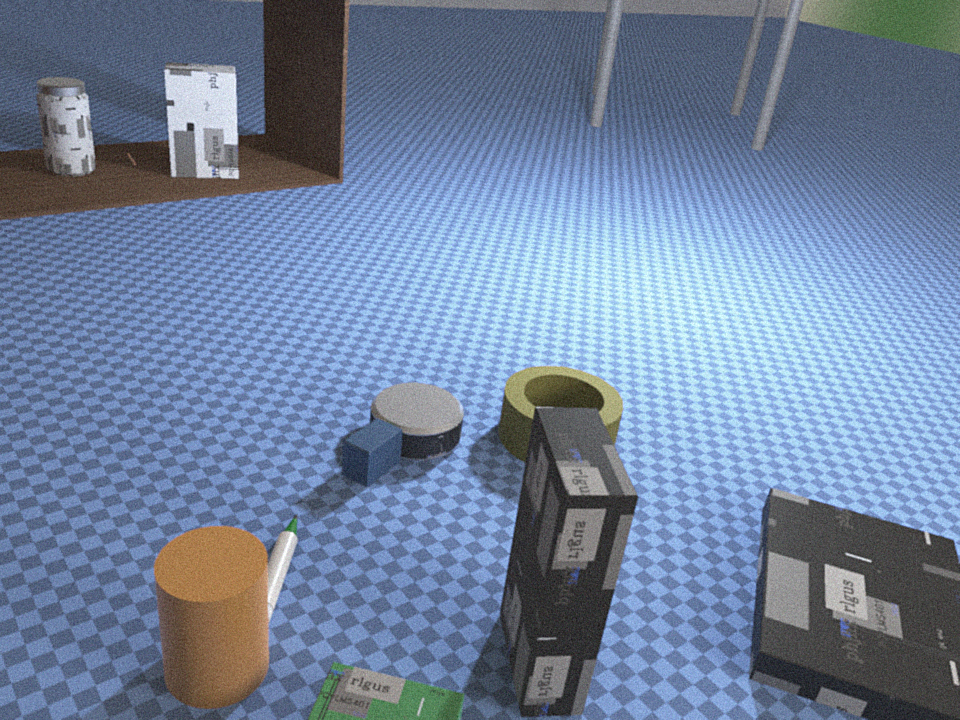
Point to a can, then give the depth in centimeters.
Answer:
(421, 418), 74.4 centimeters

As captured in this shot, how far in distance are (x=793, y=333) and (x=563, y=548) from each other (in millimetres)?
728

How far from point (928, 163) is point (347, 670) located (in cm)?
203.4

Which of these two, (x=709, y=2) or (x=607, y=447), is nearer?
(x=607, y=447)

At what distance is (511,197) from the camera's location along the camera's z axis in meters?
1.44

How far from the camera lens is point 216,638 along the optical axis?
0.48 meters

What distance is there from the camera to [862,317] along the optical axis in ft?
3.77

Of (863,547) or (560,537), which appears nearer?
(560,537)

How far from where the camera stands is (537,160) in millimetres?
1660

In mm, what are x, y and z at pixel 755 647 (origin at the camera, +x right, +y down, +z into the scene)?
(190, 198, 579)

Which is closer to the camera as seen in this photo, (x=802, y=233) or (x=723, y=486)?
(x=723, y=486)

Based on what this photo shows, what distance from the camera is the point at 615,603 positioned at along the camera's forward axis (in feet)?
2.04

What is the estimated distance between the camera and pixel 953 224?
1598 millimetres

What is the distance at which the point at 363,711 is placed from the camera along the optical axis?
19.04 inches

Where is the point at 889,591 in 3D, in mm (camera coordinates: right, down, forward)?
(305, 173, 626)

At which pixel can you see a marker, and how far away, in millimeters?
(280, 562), 600 millimeters

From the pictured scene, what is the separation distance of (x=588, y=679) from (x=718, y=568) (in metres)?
0.20

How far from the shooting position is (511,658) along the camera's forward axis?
0.56 metres

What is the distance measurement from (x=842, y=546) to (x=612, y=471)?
30.7 centimetres
